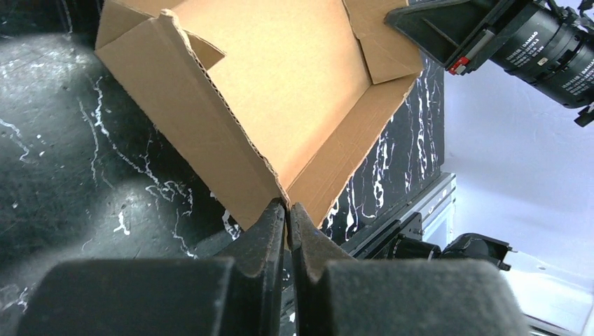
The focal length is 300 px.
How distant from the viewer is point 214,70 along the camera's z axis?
8.82 inches

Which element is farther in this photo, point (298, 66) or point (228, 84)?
point (298, 66)

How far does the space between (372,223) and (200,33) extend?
33.2 cm

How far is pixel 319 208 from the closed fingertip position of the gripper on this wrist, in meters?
0.104

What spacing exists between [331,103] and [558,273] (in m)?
0.329

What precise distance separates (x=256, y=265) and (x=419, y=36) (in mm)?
324

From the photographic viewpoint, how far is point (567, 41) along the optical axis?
0.265 metres

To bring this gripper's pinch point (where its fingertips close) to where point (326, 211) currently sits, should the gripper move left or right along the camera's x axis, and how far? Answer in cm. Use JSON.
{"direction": "right", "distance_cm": 3.0}

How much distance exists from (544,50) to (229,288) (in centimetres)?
35.3

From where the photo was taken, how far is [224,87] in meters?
0.231

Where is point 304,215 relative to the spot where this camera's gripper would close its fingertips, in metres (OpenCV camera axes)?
(0.007, 0.000, -0.029)

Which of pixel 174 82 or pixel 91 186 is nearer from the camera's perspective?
pixel 174 82

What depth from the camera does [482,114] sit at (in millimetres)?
582

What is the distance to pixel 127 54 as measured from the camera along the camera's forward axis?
142 millimetres

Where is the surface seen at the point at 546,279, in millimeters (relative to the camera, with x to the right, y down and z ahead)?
(294, 126, 345)

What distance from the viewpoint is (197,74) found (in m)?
0.126

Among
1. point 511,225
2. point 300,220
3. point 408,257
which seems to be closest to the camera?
point 300,220

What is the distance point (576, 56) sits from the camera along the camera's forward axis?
0.874 ft

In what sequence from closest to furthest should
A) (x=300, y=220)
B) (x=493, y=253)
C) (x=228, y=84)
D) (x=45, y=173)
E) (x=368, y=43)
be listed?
(x=300, y=220) → (x=45, y=173) → (x=228, y=84) → (x=368, y=43) → (x=493, y=253)

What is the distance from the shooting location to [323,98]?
317 mm

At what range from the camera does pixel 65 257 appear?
0.571 ft

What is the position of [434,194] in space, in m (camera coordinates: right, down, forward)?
(0.287, 0.047, 0.604)

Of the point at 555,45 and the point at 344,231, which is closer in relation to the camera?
the point at 555,45

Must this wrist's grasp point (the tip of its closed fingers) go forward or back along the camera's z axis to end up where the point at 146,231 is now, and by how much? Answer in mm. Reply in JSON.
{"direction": "forward", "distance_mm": 57}

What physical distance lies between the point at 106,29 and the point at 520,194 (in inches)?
27.81

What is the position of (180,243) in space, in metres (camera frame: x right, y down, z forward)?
(-0.083, 0.054, 0.225)

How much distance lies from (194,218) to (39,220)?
94 mm
